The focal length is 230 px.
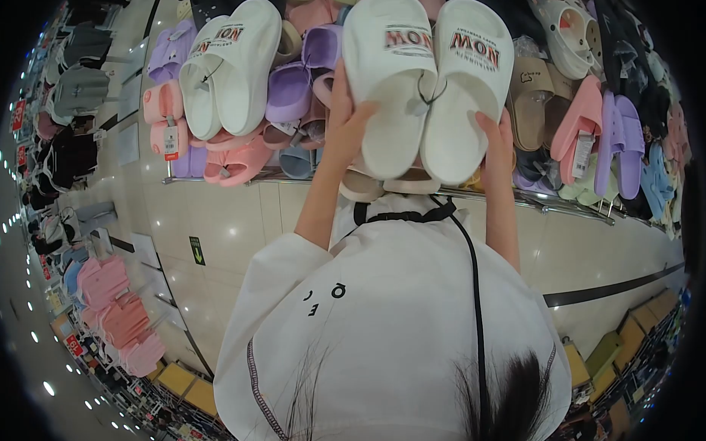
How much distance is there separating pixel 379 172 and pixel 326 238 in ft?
0.406

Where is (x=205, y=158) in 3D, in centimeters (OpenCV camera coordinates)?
(-43.0, -18.4, 56.4)

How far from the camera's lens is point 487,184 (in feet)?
0.906

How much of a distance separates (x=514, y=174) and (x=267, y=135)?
65.7cm

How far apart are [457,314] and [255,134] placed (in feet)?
1.758

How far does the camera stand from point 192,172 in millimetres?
579

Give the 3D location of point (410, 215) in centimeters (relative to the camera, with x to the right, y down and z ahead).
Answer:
(9.6, -0.8, 38.2)

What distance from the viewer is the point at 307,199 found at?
31.3cm

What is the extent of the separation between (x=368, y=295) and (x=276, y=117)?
343mm

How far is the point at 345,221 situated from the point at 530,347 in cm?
37.2

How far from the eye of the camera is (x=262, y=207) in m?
1.511

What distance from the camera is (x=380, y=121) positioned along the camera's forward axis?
28.6 cm

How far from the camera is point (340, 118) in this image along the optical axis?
26.1 cm

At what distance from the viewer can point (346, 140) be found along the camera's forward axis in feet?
0.883

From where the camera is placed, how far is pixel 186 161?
1.895 ft

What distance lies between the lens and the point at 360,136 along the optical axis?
0.877 feet

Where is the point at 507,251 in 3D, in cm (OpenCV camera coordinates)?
(23.3, 4.6, 29.2)
